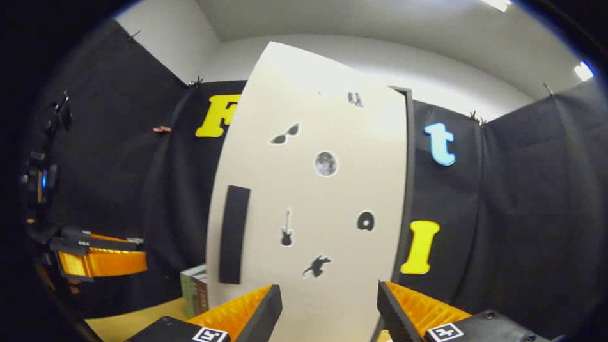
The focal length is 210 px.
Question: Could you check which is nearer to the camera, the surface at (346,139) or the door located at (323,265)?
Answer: the door located at (323,265)

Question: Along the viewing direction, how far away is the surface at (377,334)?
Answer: about 292 mm

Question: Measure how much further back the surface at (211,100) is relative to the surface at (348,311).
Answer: about 673 mm

